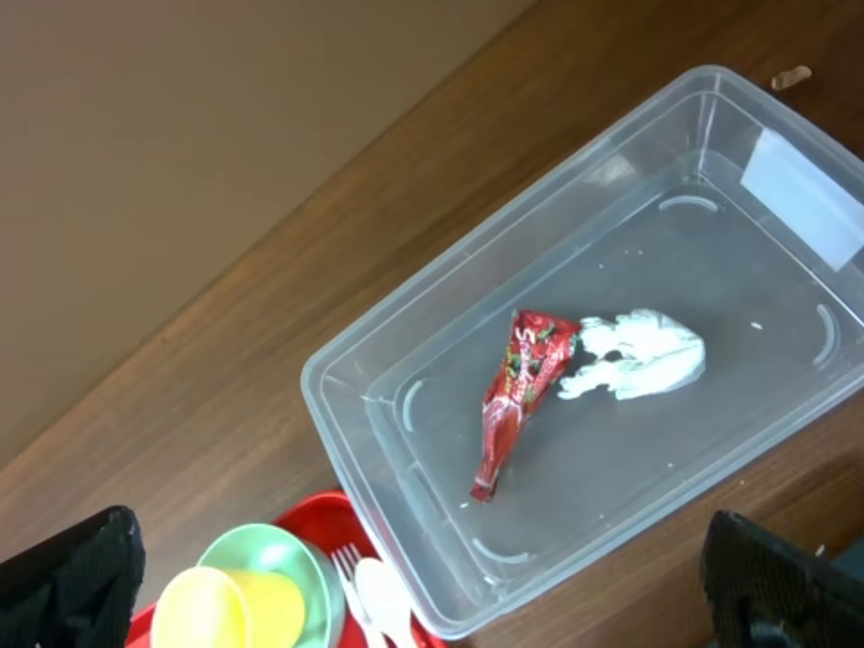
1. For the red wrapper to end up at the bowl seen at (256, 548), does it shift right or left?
left
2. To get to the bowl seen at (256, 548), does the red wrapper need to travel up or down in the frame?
down
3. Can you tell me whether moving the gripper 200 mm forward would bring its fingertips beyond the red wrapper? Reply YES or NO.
NO.
